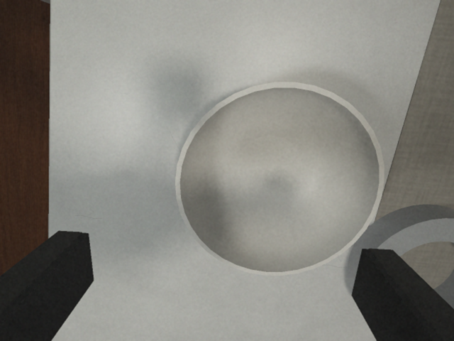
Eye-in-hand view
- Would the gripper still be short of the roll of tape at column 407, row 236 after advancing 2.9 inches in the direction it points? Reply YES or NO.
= YES
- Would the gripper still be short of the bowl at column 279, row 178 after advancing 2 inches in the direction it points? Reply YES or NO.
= YES
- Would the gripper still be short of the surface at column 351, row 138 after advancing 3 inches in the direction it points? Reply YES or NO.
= YES
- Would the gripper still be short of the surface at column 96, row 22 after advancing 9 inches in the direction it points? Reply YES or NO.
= NO
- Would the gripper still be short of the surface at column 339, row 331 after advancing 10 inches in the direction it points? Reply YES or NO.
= NO
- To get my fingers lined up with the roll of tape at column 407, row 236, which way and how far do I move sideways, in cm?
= right: 13.7
